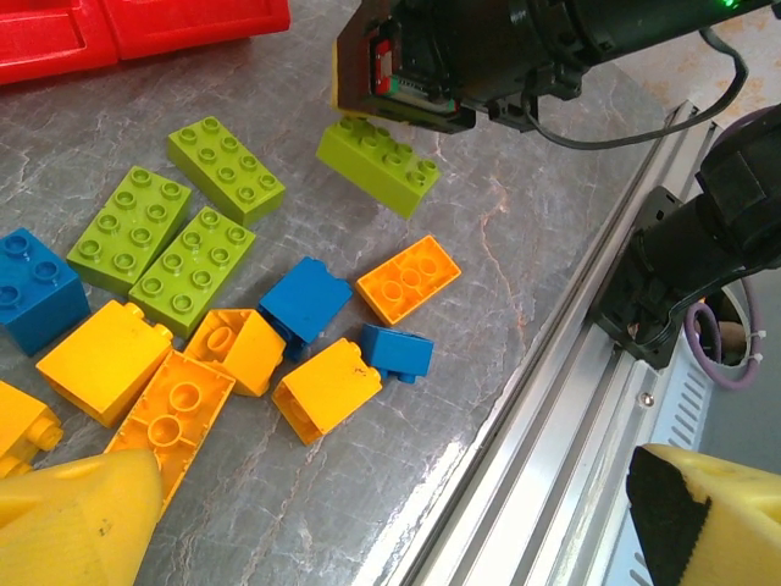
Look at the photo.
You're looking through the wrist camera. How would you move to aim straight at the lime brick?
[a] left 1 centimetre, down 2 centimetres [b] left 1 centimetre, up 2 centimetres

[b] left 1 centimetre, up 2 centimetres

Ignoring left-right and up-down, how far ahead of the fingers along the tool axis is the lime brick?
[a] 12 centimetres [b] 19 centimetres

[b] 19 centimetres

